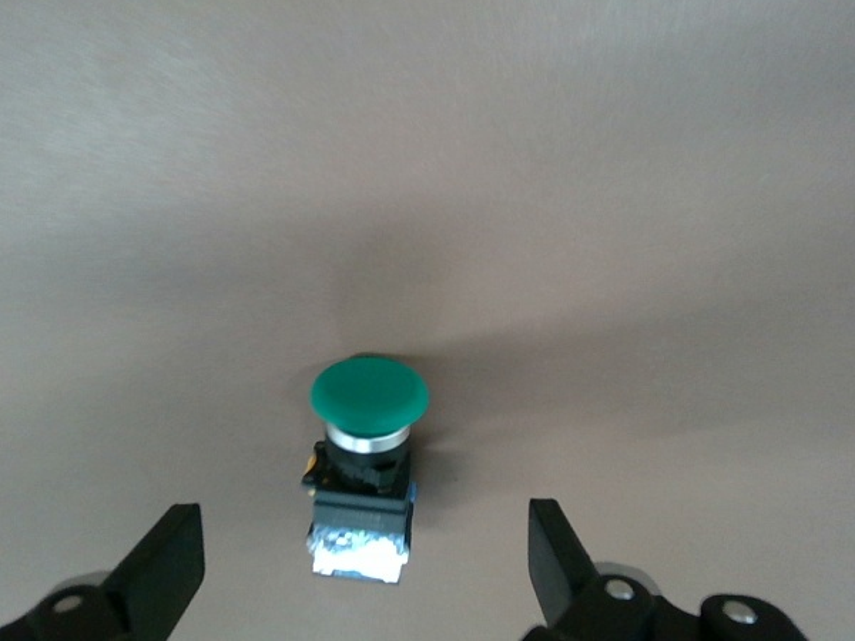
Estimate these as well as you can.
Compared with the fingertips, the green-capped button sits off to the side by 0.1 centimeters left.
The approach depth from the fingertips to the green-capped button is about 1.7 centimeters.
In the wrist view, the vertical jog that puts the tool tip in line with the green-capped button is 3.2 centimeters up.
